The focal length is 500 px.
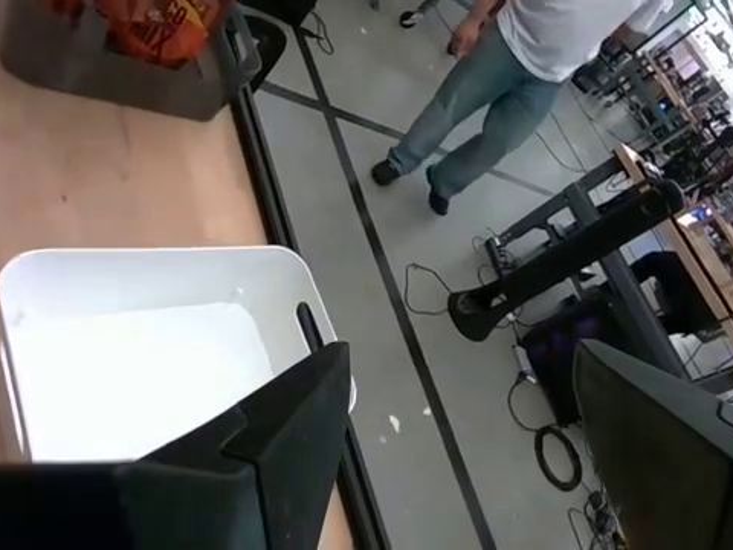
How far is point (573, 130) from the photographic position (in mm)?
4513

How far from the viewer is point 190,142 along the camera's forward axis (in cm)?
49.7

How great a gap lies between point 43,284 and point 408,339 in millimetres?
1615

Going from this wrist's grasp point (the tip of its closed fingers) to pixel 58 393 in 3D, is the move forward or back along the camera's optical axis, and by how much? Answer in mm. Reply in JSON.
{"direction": "forward", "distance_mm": 214}

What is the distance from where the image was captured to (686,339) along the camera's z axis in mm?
2257

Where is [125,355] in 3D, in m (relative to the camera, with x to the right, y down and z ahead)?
(-0.165, 0.055, 0.357)

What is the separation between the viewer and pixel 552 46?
1568 mm

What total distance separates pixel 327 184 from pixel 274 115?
345 mm

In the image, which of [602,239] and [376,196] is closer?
[602,239]

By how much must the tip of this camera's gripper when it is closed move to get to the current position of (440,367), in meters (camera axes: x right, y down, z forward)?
(0.269, 0.338, 1.787)

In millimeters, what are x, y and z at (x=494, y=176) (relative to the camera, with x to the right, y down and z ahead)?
(840, -645, 3184)

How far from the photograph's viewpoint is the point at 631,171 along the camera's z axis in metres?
2.135

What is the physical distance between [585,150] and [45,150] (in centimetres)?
476.5

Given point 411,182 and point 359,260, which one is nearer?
point 359,260

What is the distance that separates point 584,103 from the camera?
4.580 meters

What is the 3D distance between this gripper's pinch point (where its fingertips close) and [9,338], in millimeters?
236

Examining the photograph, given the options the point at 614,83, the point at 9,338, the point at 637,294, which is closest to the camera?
the point at 9,338

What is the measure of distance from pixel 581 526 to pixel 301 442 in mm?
2328

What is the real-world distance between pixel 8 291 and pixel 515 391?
210.5cm

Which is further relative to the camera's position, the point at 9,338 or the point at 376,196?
the point at 376,196

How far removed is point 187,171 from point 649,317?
6.671 ft

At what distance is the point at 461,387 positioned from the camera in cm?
191.7

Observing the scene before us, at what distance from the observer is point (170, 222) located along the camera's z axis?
17.18 inches

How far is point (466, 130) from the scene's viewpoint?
3221 millimetres

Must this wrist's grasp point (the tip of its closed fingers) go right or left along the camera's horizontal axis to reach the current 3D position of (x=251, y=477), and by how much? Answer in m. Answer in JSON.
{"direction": "left", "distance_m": 0.034}

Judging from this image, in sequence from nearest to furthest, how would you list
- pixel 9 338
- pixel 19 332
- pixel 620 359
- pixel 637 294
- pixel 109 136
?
pixel 620 359 < pixel 9 338 < pixel 19 332 < pixel 109 136 < pixel 637 294

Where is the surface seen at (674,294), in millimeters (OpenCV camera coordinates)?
(1459, 90, 2210)
